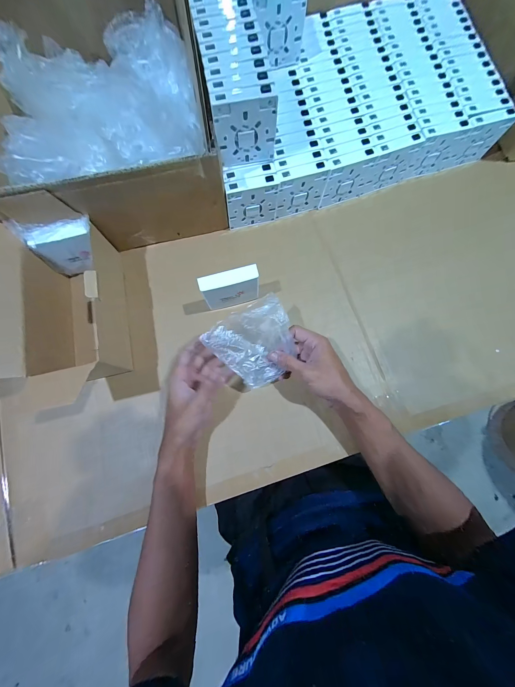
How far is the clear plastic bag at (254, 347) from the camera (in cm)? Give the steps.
Edge pixels: (204, 346), (281, 303)
True span ≈ 12.6 cm
Apparent span = √((281 − 204)² + (346 − 303)²) = 88 px
Focal length ≈ 250 px
Depth = focal length × true span ÷ apparent span = 250 × 12.6 ÷ 88 = 35.8 cm
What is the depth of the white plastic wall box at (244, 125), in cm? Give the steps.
Edge pixels: (261, 84), (261, 164)
True span ≈ 11.3 cm
Apparent span = 164 − 84 = 80 px
Depth = focal length × true span ÷ apparent span = 250 × 11.3 ÷ 80 = 35.3 cm
